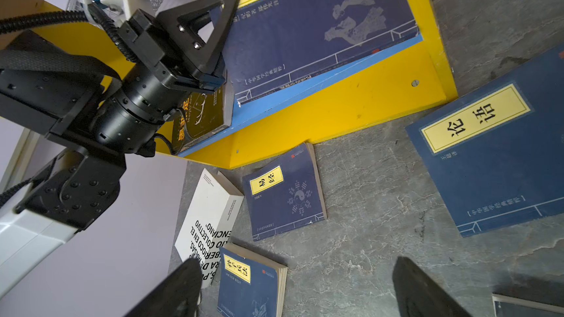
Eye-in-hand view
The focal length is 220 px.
[request] the small yellow label at [503, 106] broader than 2 cm
True or false?
[reply] true
[request] i need the depth for the navy book at [512, 147]
Measure in cm.
[reply] Looks like 22.5 cm.
